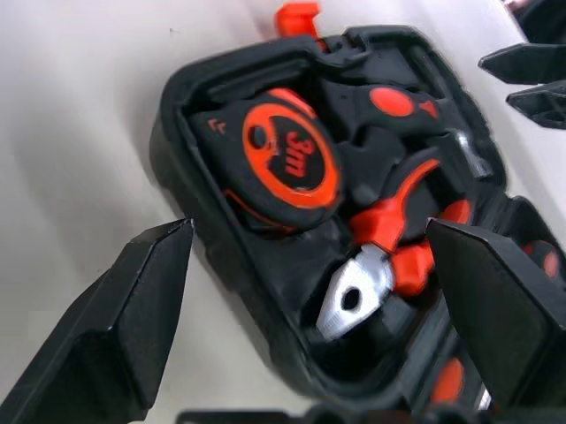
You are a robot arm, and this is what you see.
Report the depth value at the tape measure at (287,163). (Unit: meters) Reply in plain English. Relative to the camera, the tape measure at (287,163) sits at a depth of 0.136 meters.
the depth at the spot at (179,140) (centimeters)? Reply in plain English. The distance from the camera to the spot at (179,140) is 11.8 centimeters.
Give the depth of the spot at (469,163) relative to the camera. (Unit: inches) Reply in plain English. The spot at (469,163) lies at roughly 8.6 inches from the camera.
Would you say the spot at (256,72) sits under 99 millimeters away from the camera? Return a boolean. false
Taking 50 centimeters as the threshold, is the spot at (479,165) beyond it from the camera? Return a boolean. false
